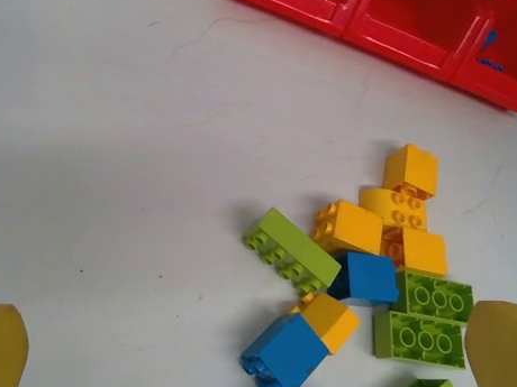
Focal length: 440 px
The blue brick at (286, 353) measures 0.050 m across.
Along its longest axis, the lime green lego at (280, 243) measures 0.064 m.
In camera coordinates, the blue brick at (286, 353) has a depth of 0.266 m.
